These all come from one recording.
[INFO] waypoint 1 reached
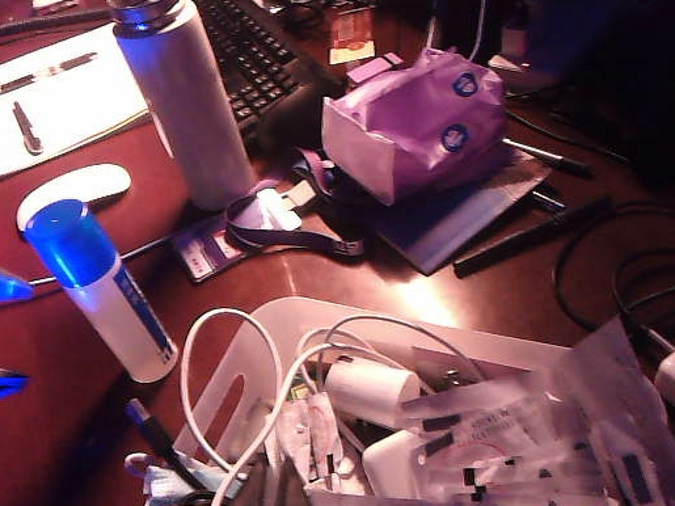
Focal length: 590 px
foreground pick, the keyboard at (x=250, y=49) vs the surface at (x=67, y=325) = surface at (x=67, y=325)
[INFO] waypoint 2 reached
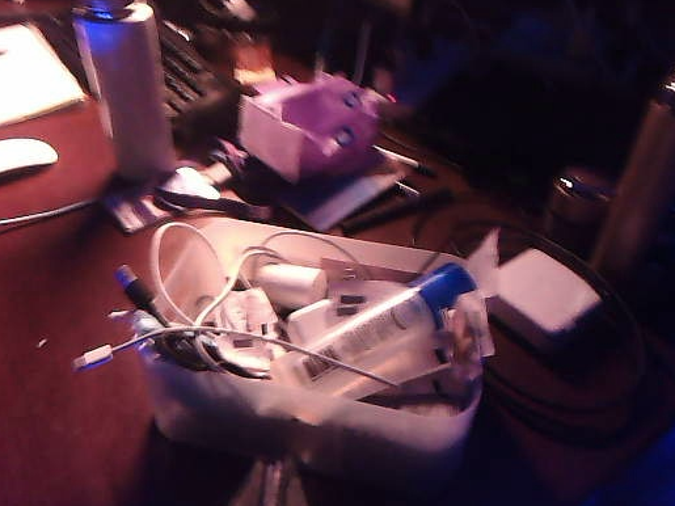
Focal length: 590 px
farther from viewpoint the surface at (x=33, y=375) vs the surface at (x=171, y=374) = surface at (x=33, y=375)
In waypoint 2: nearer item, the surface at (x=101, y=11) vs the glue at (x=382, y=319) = glue at (x=382, y=319)
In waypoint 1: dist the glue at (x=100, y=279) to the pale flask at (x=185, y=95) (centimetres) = 17.8
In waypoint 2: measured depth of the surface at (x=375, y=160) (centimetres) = 68.8
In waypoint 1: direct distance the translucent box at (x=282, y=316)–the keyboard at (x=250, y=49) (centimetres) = 45.0
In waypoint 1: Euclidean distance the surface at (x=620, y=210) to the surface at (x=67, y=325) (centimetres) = 45.5
